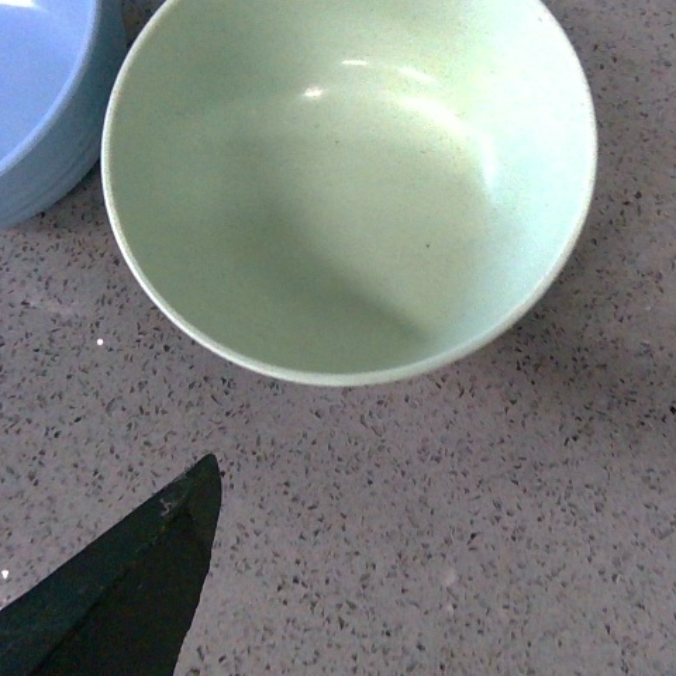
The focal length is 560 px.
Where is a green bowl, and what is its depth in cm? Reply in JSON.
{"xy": [349, 182], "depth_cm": 20.5}
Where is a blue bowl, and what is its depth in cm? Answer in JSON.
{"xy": [30, 66], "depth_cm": 21.9}
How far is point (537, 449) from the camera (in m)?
0.192
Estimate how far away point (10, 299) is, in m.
0.206
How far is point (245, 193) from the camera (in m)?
0.198
